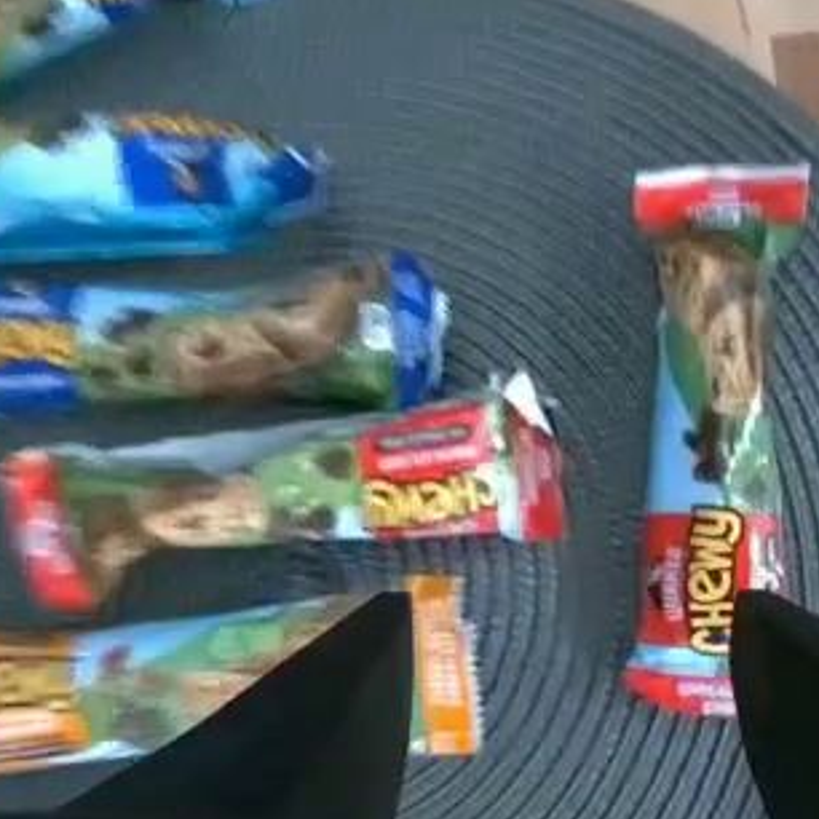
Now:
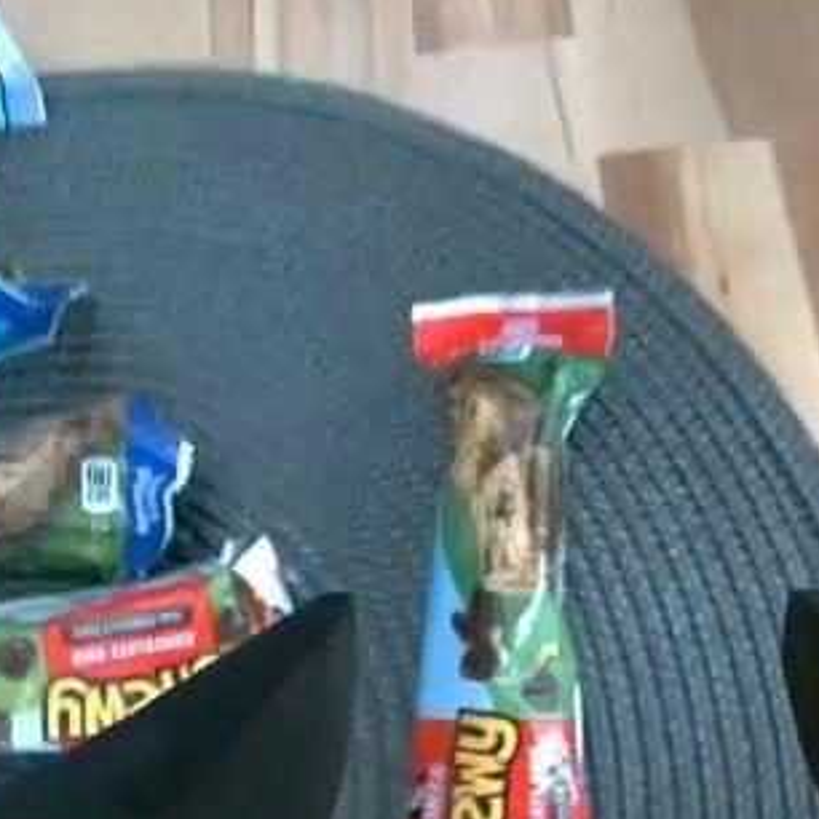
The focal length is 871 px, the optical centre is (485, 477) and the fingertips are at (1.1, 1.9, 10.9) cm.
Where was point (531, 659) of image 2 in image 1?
[750, 467]
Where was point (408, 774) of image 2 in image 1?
[644, 558]
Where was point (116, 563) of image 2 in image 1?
[389, 392]
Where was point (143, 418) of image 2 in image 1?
[404, 270]
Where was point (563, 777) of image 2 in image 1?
[776, 556]
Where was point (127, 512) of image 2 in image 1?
[397, 349]
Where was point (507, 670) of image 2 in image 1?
[732, 475]
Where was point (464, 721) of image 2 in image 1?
[698, 513]
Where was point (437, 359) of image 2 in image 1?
[656, 221]
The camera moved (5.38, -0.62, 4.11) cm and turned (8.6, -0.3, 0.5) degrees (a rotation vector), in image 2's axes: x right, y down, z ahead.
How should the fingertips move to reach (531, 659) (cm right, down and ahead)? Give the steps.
Match in image 1: (750, 467)
Lens distortion: small
Without the rotation = (750, 467) rotated by (-8.6, 0.3, -0.5) degrees = (758, 596)
Shift in x = 758 - 531 = 227 px
Pixels from centre = 758 - 485 = 273 px
Depth = (focal length * move right - pixels from centre * move ahead) / shift = (871 * 5.38 - 273 * 4.11) / 227 = (4685.98 - 1122.03) / 227 = 3563.95 / 227 = 15.7 cm
Right of the camera = (x - centre x) * depth / focal length = (531 - 485) * 15.7 / 871 = 0.8 cm
Down from the camera = (y - centre y) * depth / focal length = (659 - 477) * 15.7 / 871 = 3.3 cm
Offset = (right, down, depth) - fingertips = (0.8, 3.3, 15.7) - (1.1, 1.9, 10.9) = (-0.3, 1.4, 4.8) cm
Between the fingers? no
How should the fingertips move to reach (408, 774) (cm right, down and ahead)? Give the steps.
Match in image 1: (644, 558)
Lens distortion: small
Without the rotation = (644, 558) rotated by (-8.6, 0.3, -0.5) degrees = (654, 691)
Shift in x = 654 - 408 = 246 px
Pixels from centre = 654 - 485 = 169 px
Depth = (focal length * move right - pixels from centre * move ahead) / shift = (871 * 5.38 - 169 * 4.11) / 246 = (4685.98 - 694.59) / 246 = 3991.39 / 246 = 16.2 cm
Right of the camera = (x - centre x) * depth / focal length = (408 - 485) * 16.2 / 871 = -1.4 cm
Down from the camera = (y - centre y) * depth / focal length = (774 - 477) * 16.2 / 871 = 5.5 cm
Offset = (right, down, depth) - fingertips = (-1.4, 5.5, 16.2) - (1.1, 1.9, 10.9) = (-2.5, 3.6, 5.3) cm
Between the fingers? no
